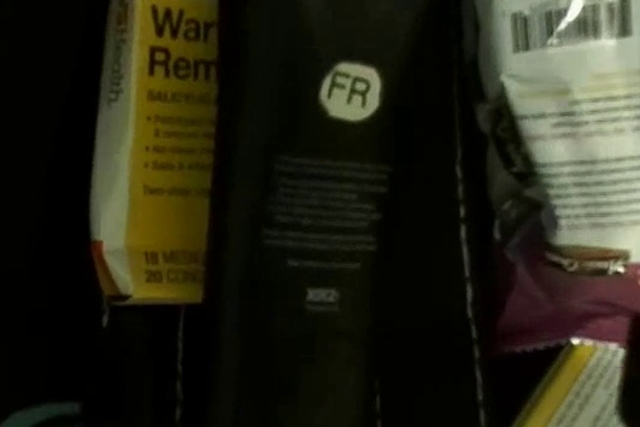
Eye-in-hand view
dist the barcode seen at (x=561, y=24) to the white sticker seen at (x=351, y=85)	4 centimetres
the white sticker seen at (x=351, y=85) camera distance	19 centimetres
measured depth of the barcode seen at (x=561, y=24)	18 centimetres
